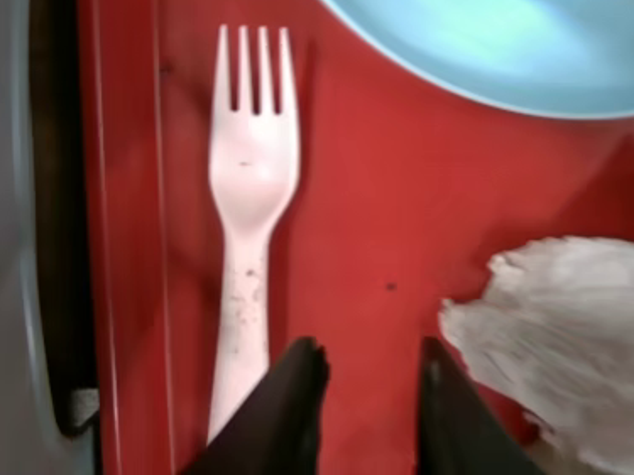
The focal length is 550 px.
Tell me how far into the scene the plate at pixel 545,51 sits, measured from the camera. In inches, please. -> 6 inches.
Is moving up or moving down in the wrist cam view what aims the gripper at the plate at pixel 545,51? -> Up.
I need to center on the white fork. Shift left or right? -> Left.
